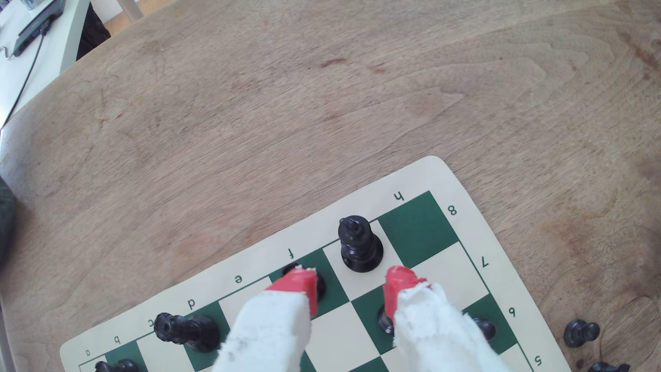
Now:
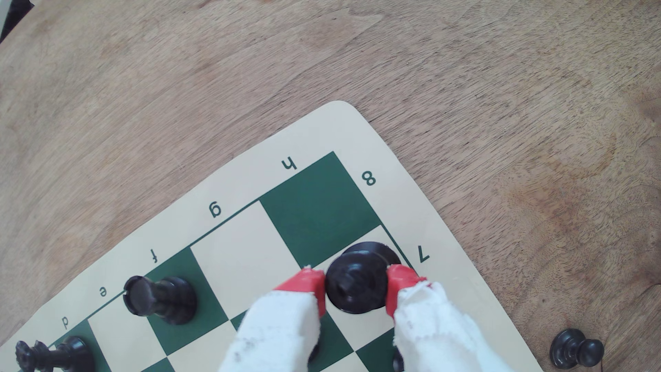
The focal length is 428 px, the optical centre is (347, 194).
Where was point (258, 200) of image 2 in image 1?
[377, 220]
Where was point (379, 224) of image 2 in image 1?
[457, 241]
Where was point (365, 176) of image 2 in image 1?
[449, 208]
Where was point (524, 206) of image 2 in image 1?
[550, 235]
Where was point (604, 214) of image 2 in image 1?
[605, 243]
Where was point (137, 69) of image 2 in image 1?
[270, 109]
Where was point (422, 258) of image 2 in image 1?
[484, 265]
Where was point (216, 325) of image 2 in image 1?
[338, 305]
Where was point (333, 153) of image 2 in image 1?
[429, 191]
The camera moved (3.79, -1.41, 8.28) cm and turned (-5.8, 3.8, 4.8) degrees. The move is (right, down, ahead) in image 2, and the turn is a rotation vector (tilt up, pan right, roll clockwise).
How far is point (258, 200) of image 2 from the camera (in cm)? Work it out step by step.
In image 1: (377, 220)
Lens distortion: small
With the camera's turn undone = (377, 220) rotated by (5.8, -3.8, -4.8) degrees = (349, 175)
Disparity in x = 349 - 258 = 91 px
Pixels from centre = 349 - 347 = 2 px
Depth = (focal length * move right - pixels from centre * move ahead) / disparity = (428 * 3.79 - 2 * 8.28) / 91 = (1622.12 - 16.56) / 91 = 1605.56 / 91 = 17.6 cm
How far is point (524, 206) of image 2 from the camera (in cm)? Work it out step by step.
In image 1: (550, 235)
Lens distortion: too large to triangulate
Depth by eye ≈ 17.0 cm
